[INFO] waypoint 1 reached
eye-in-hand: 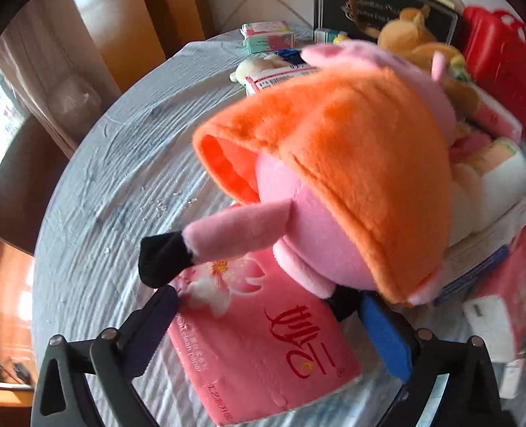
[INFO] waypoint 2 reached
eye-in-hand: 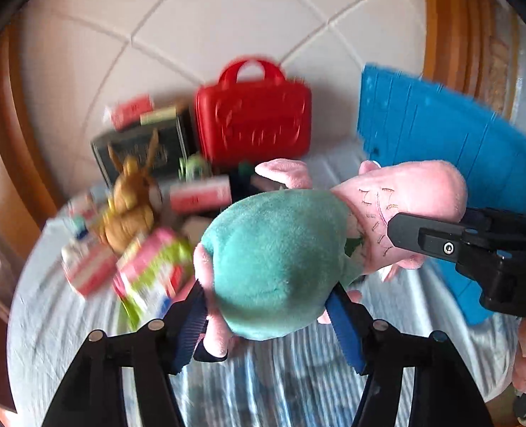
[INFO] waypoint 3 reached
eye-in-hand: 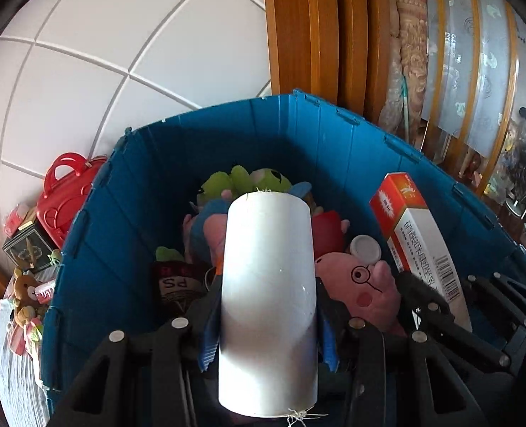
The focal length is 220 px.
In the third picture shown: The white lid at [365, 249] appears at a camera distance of 28.6 centimeters.
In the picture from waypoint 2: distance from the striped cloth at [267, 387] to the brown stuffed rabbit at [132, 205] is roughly 34.5 centimeters
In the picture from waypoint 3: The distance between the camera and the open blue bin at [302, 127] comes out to 45.6 centimeters.
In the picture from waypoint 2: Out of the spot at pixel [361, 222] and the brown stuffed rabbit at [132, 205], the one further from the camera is the brown stuffed rabbit at [132, 205].
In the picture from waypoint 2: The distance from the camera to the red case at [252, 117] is 48.8 centimeters.
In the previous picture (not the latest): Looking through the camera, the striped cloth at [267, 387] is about 20.7 centimeters away.
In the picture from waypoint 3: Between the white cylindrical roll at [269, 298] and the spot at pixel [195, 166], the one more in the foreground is the white cylindrical roll at [269, 298].
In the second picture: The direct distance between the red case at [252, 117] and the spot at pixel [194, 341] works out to 49.8 centimeters.
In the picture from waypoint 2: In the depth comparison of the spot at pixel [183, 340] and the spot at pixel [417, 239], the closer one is the spot at pixel [183, 340].
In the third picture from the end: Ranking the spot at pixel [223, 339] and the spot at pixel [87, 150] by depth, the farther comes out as the spot at pixel [87, 150].
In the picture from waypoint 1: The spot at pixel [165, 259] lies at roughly 7.0 centimeters from the camera.
